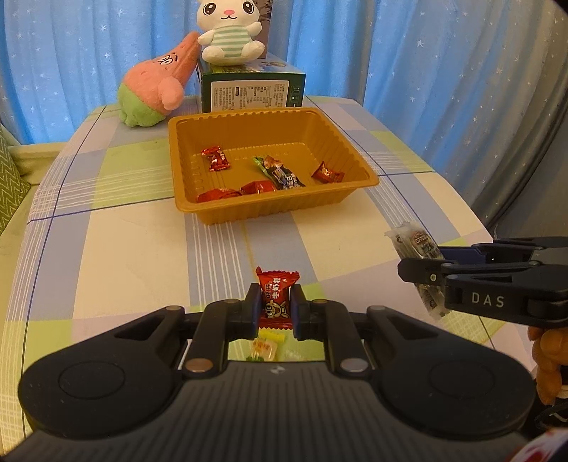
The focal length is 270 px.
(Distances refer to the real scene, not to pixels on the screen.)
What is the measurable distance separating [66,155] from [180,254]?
1.227 ft

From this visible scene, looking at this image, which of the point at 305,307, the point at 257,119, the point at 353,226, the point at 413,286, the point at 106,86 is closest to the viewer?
the point at 305,307

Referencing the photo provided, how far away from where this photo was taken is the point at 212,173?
0.397m

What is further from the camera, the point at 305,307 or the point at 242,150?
the point at 242,150

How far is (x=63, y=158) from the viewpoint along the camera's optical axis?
39.1 centimetres

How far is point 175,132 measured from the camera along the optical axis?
0.354 m

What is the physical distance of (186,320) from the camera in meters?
0.091

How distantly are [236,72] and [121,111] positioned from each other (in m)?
0.285

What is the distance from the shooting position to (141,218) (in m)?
0.327

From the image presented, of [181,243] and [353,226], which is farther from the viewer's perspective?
[353,226]

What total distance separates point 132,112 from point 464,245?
667 millimetres

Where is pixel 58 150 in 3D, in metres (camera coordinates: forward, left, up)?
(0.708, 0.815, 0.280)

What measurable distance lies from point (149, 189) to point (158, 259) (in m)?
0.132

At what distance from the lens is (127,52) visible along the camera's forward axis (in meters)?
0.605

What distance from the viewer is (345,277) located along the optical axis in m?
0.309

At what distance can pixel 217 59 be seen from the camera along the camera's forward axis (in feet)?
1.317

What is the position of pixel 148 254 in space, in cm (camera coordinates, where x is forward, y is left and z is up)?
(29.3, 15.5, -3.5)

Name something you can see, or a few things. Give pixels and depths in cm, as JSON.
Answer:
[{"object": "pink plush", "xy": [156, 90], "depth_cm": 43.1}, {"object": "white plush rabbit", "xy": [231, 28], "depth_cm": 37.9}, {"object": "orange tray", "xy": [269, 210], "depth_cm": 34.6}, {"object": "red wrapped candy", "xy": [277, 296], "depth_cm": 14.6}, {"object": "green box", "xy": [250, 90], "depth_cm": 44.8}, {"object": "yellow candy", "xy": [264, 347], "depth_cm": 22.9}]
